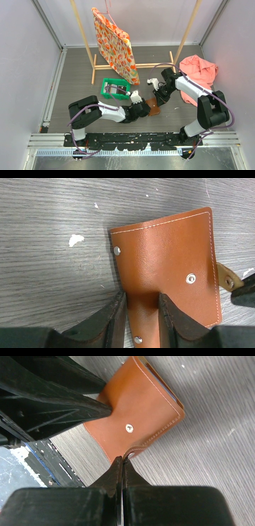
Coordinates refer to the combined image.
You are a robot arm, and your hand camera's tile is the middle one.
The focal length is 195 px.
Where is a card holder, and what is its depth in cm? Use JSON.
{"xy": [169, 265], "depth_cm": 14.2}
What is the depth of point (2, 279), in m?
0.11
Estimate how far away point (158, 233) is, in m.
0.13
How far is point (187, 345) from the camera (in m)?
0.05
